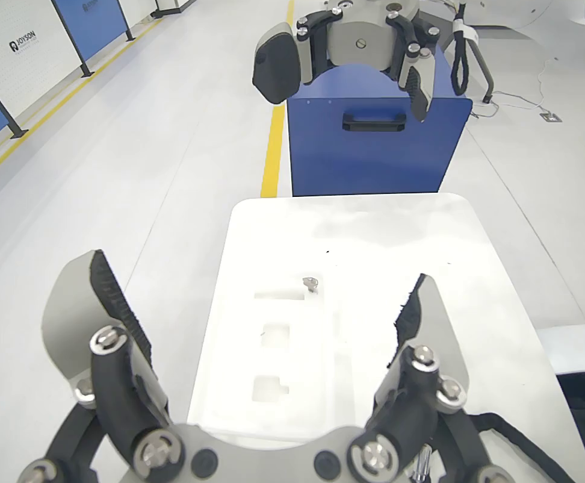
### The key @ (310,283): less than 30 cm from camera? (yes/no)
no

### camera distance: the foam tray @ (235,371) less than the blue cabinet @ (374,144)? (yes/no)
yes

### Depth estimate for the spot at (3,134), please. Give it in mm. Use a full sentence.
Relative to the camera, the spot at (3,134) sits at a depth of 2438 mm.

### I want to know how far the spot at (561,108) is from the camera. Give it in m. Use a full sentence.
The spot at (561,108) is at a depth of 2.292 m.

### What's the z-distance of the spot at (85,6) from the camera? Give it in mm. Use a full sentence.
From where the picture was taken, the spot at (85,6) is about 3384 mm away.

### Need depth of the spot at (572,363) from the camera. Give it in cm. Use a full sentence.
The spot at (572,363) lies at roughly 71.2 cm from the camera.

